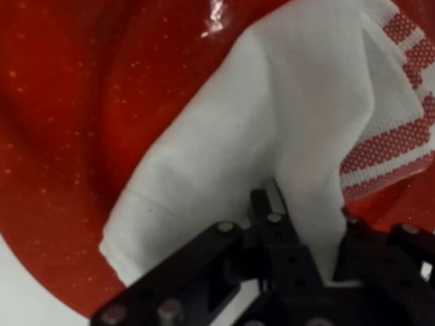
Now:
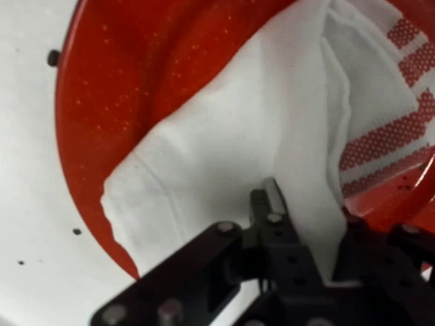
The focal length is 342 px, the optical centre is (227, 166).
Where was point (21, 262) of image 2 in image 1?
out of view
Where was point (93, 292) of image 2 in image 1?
out of view
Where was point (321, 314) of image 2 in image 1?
on the gripper
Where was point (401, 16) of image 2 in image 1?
moved
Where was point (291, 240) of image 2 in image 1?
on the gripper
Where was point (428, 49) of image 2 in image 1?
moved
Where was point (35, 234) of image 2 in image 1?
out of view
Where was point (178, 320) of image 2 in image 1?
on the gripper
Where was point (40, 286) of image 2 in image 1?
out of view
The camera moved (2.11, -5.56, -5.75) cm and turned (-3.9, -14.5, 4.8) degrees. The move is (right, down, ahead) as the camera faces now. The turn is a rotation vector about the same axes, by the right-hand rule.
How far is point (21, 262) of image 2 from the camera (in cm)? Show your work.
Match in image 1: out of view, so can't triangulate
Depth by eye ≈ 21.1 cm
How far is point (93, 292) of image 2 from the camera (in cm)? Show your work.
Match in image 1: out of view, so can't triangulate
Depth by eye ≈ 22.9 cm
